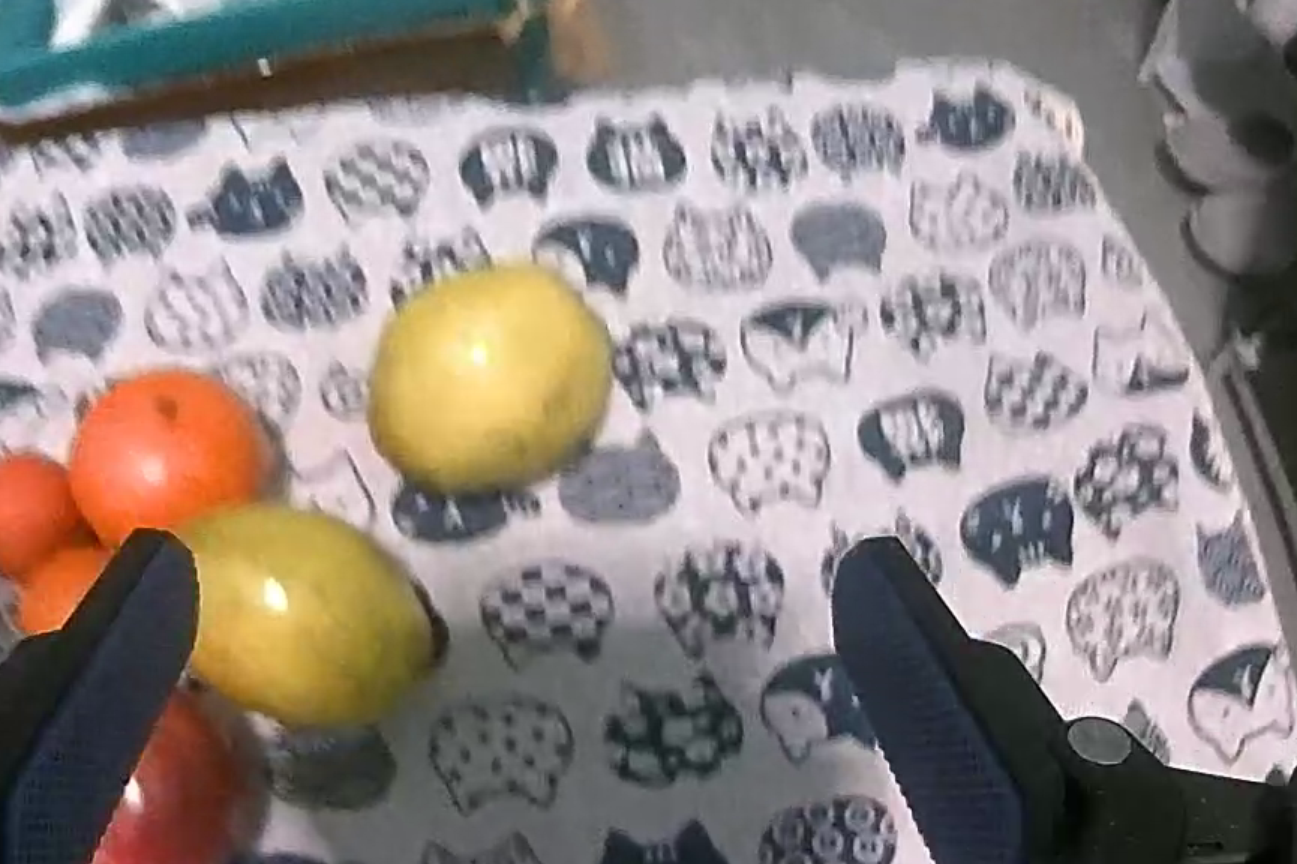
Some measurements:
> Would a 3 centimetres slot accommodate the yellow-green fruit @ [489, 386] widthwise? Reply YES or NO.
NO
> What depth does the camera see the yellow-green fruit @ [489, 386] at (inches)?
10.6 inches
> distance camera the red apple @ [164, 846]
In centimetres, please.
18.9 centimetres
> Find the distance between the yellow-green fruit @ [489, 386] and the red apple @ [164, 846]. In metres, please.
0.157 metres
